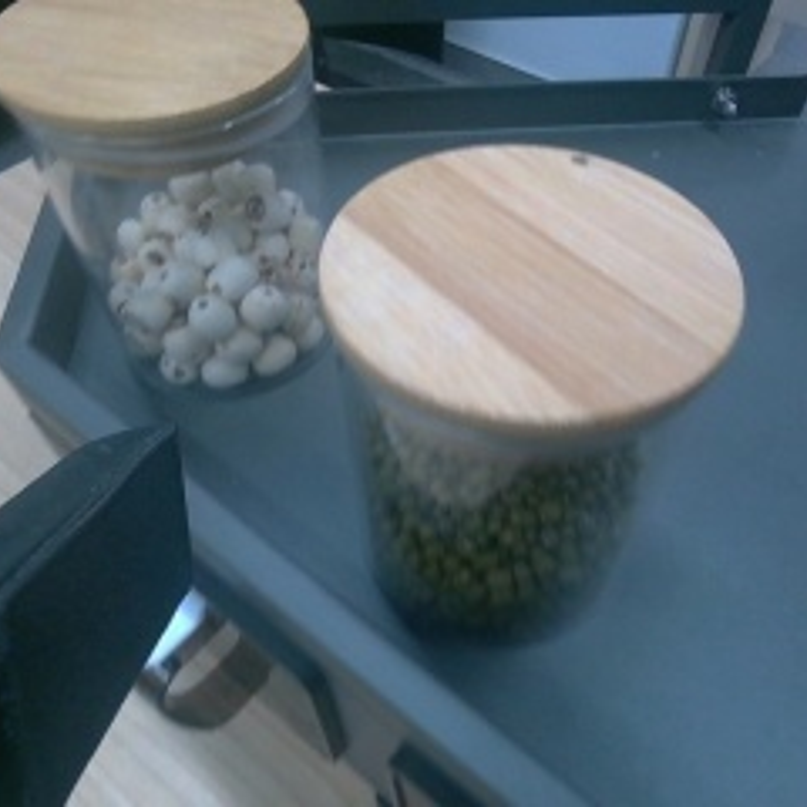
How broad is the wood-lidded jar @ [532, 284] in millimeters? 55 millimeters
Quick question, how long is the wood-lidded jar @ [532, 284] in millimeters? 86 millimeters
What's farther from the viewpoint: the wood-lidded jar @ [532, 284] or the round lid @ [99, 65]? the round lid
